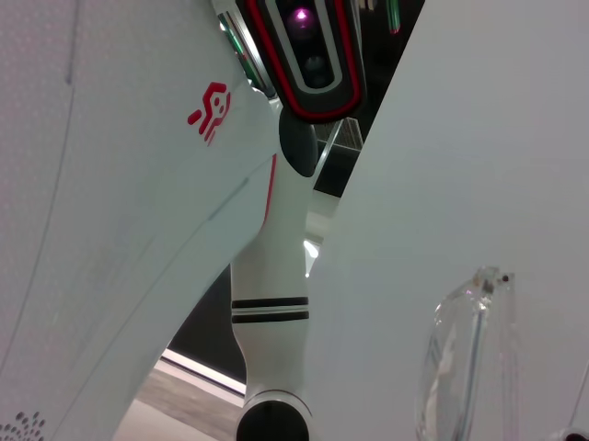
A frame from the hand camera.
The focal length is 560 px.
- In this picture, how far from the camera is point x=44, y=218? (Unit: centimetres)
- 21.1 centimetres
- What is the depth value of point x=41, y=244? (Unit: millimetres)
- 214 millimetres
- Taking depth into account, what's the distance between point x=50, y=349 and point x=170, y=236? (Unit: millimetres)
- 85 millimetres
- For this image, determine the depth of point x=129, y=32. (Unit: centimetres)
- 21.3 centimetres
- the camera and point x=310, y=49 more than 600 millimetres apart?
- no
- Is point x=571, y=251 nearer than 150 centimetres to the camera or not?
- yes
